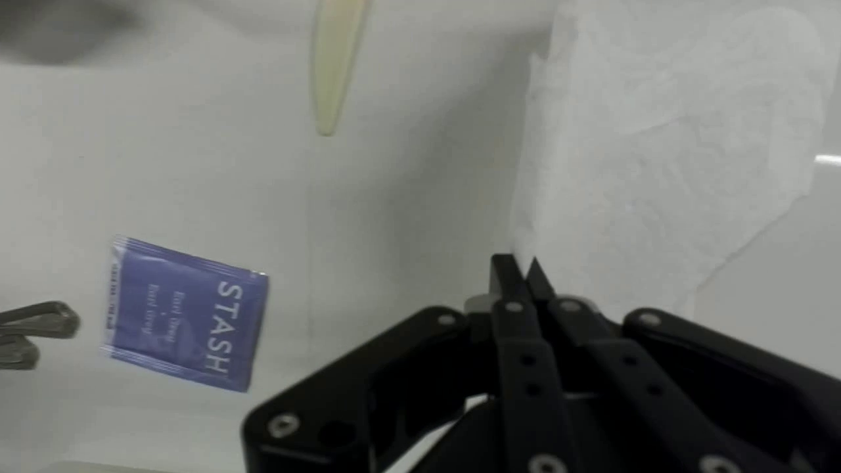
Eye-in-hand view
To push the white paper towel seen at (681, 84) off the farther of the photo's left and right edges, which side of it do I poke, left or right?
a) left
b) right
b)

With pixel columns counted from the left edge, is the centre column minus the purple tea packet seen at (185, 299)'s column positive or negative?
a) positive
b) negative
a)

